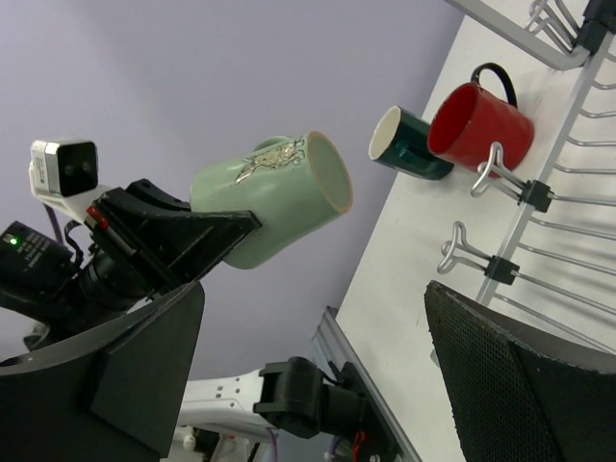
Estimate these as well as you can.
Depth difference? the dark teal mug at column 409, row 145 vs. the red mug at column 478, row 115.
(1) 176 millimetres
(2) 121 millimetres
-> 2
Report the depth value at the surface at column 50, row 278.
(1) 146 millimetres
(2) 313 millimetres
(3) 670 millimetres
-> 2
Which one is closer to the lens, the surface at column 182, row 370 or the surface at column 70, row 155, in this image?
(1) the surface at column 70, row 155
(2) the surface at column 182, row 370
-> 2
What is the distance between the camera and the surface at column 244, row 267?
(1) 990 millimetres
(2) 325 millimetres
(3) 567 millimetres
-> 2
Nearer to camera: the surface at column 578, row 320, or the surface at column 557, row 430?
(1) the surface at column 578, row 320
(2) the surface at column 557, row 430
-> 2
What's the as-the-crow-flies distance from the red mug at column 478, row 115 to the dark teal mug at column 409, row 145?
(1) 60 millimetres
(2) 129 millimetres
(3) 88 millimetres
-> 2
